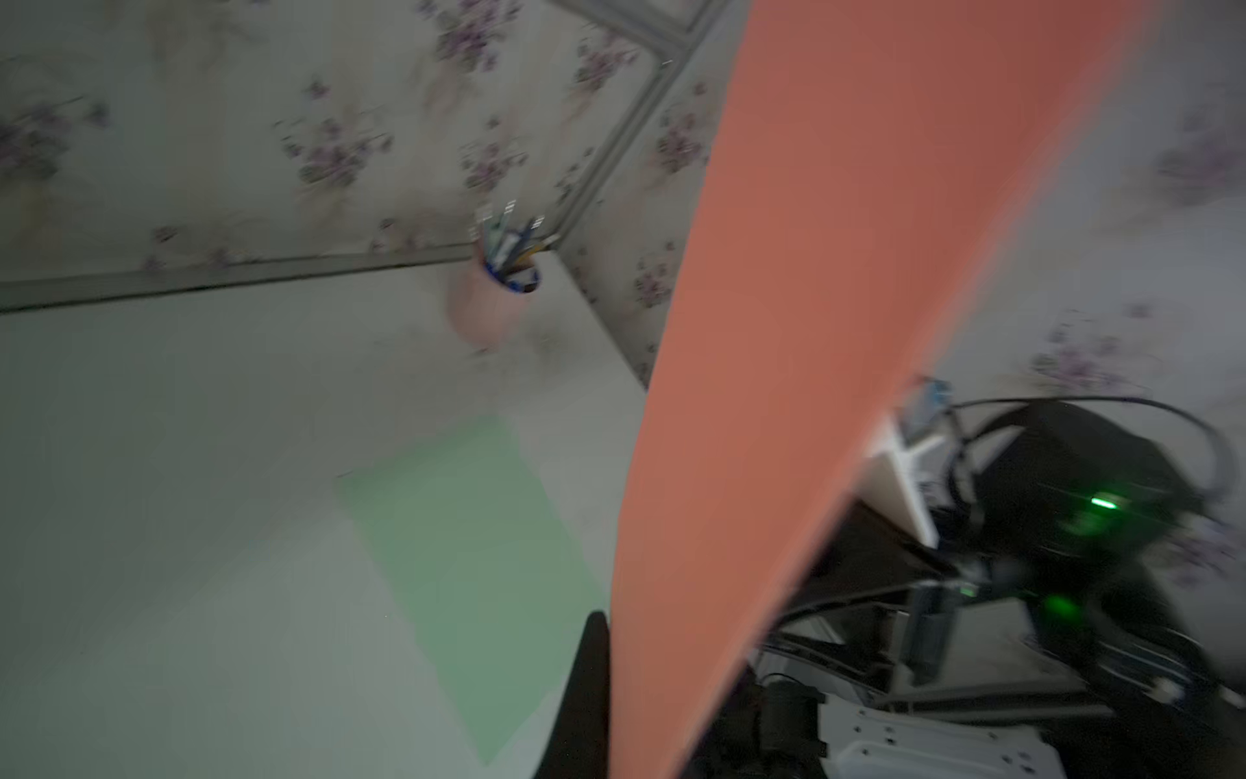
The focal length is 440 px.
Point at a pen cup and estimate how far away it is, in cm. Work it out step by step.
Position in the image: (487, 306)
Edge pixels: (452, 282), (514, 325)
Apparent span = sqrt((514 - 452)**2 + (325 - 282)**2) = 75 px
Physical span ~ 10.3 cm
Depth = focal length * physical span / apparent span = 440 * 10.3 / 75 = 60.4 cm
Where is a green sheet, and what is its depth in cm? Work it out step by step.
Position in the image: (474, 550)
Edge pixels: (419, 445), (549, 690)
Apparent span = sqrt((549 - 419)**2 + (690 - 445)**2) = 277 px
Physical span ~ 29.6 cm
Depth = focal length * physical span / apparent span = 440 * 29.6 / 277 = 47.0 cm
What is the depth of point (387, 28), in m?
0.426
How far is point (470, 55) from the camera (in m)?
0.501
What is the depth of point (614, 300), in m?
0.893
